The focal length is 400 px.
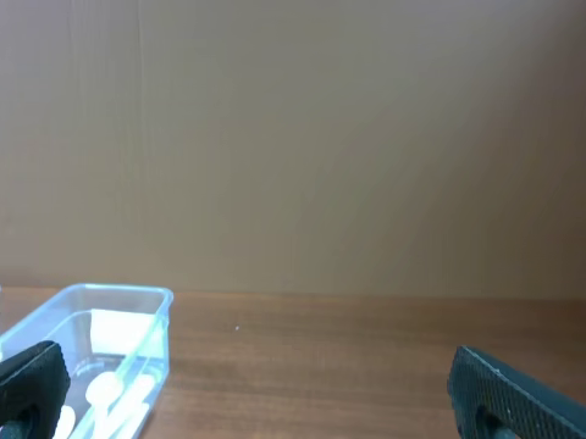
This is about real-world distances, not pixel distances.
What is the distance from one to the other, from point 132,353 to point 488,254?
0.544 m

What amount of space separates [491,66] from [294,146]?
28.5 cm

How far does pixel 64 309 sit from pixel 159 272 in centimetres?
22.4

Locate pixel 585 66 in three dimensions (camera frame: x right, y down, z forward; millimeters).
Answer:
(389, -205, 561)

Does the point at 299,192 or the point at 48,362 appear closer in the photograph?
the point at 48,362

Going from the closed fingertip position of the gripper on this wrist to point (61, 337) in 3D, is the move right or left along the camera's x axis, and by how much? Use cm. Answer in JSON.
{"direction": "left", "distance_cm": 25.0}

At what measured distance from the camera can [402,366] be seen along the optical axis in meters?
0.487

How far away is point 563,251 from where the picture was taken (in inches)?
25.32

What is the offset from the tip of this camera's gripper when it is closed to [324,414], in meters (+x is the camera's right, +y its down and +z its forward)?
(0.040, 0.163, 0.310)

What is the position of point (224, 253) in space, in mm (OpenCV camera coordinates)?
(-112, 54, 633)

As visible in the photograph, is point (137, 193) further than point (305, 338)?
Yes

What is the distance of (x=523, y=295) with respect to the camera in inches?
26.18

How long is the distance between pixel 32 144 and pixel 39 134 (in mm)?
21

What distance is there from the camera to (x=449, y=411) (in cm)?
42.0

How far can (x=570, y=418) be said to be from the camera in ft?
0.215

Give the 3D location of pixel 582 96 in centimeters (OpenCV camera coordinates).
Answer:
(39.4, -16.8, 57.4)

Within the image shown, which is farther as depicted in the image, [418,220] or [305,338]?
[418,220]

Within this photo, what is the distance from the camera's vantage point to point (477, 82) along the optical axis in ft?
1.846

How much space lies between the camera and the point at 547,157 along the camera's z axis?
23.57 inches

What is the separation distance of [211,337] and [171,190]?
0.230 metres

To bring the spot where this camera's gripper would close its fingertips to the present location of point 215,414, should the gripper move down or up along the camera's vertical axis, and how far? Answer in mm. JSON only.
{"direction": "down", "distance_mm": 163}

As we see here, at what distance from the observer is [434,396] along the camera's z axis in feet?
1.440

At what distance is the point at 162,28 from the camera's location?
524 millimetres

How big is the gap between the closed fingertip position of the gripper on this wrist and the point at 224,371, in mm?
399

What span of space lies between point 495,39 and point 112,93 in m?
0.530

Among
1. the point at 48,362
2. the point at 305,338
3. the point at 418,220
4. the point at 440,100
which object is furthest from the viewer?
the point at 418,220

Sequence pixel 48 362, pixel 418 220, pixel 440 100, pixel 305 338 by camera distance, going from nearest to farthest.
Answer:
pixel 48 362
pixel 305 338
pixel 440 100
pixel 418 220
